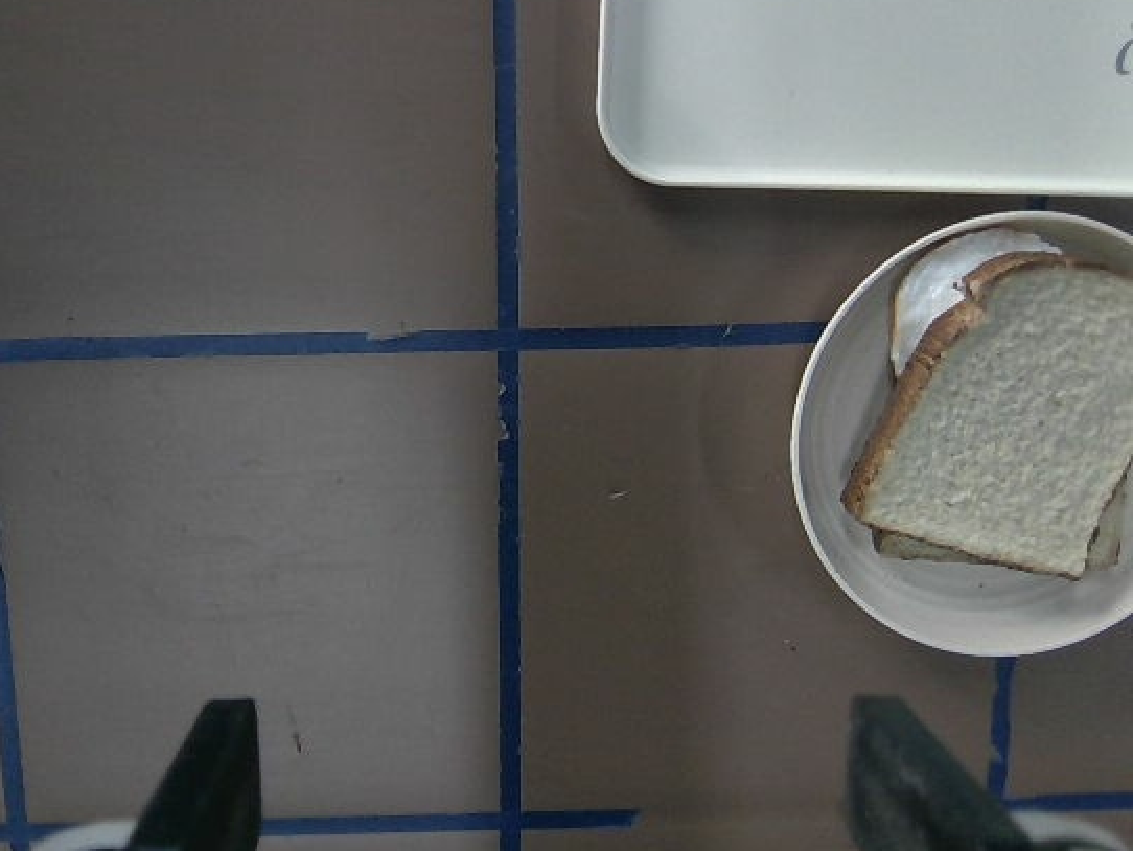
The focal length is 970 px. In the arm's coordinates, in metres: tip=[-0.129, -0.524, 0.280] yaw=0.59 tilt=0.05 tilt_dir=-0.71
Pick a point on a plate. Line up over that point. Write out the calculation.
Plate: pixel (958, 609)
Going straight down, the gripper lands at: (488, 402)
Gap right in the picture ≈ 0.221 m
Gap up in the picture ≈ -0.103 m
Picture right, in the arm's axes = (cos(yaw), sin(yaw)) = (cos(0.59), sin(0.59)) = (0.831, 0.556)
Picture up, in the arm's axes = (-sin(yaw), cos(yaw)) = (-0.556, 0.831)
Move = gap right · picture right + gap up · picture up = 0.221 · (0.831, 0.556) + (-0.103) · (-0.556, 0.831) = (0.241, 0.037) m
New position = tip + move = (-0.129, -0.524) + (0.241, 0.037) = (0.112, -0.487) m
Distance to move = √(0.241² + 0.037²) = 0.244 m
Lined up before the move (within 0.02 m)? 0.244 ≥ 0.02, so no
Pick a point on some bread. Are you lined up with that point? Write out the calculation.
Bread: pixel (1000, 444)
Going straight down, the gripper lands at: (488, 402)
Gap right in the picture ≈ 0.220 m
Gap up in the picture ≈ -0.016 m
Picture right, in the arm's axes = (cos(yaw), sin(yaw)) = (cos(0.59), sin(0.59)) = (0.831, 0.556)
Picture up, in the arm's axes = (-sin(yaw), cos(yaw)) = (-0.556, 0.831)
Move = gap right · picture right + gap up · picture up = 0.220 · (0.831, 0.556) + (-0.016) · (-0.556, 0.831) = (0.192, 0.109) m
New position = tip + move = (-0.129, -0.524) + (0.192, 0.109) = (0.063, -0.415) m
Distance to move = √(0.192² + 0.109²) = 0.221 m
Lined up (within 0.02 m)? 0.221 ≥ 0.02, so no
